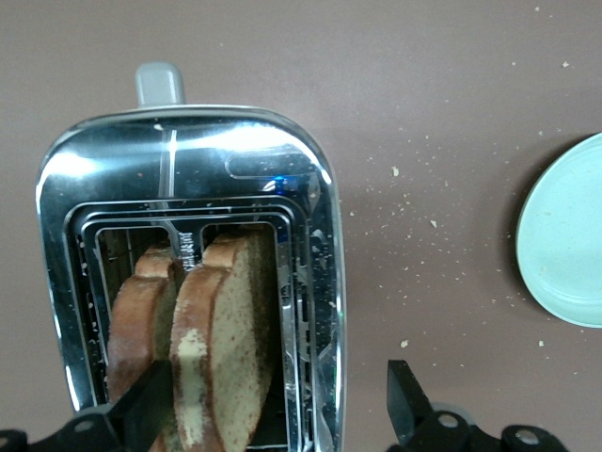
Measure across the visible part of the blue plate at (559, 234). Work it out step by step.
Actual size ≈ 16.1 cm
Edges: (559, 158), (559, 316)
Size in the image = 316 − 158 = 158 px
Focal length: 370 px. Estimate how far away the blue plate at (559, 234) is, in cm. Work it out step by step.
Depth = focal length × actual size / size in the image = 370 × 16.1 / 158 = 37.7 cm
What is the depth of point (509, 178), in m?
0.356
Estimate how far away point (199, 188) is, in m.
0.169
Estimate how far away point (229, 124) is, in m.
0.165
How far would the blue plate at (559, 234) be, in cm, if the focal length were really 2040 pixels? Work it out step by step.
Depth = focal length × actual size / size in the image = 2040 × 16.1 / 158 = 207.9 cm
